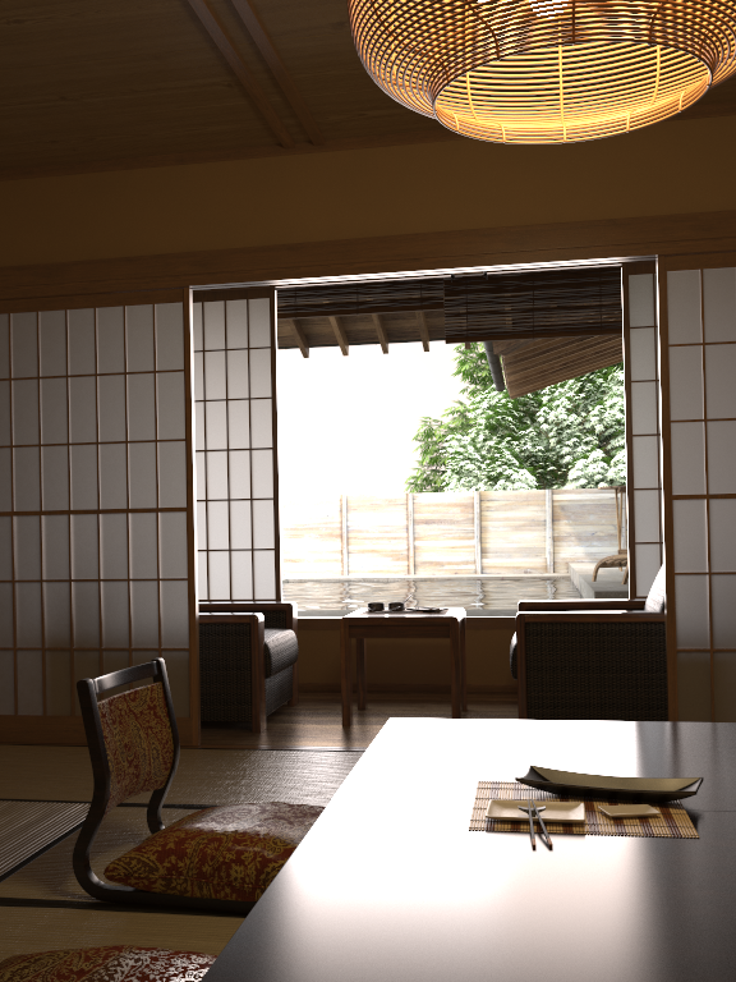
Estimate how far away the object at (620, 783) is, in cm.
228.0
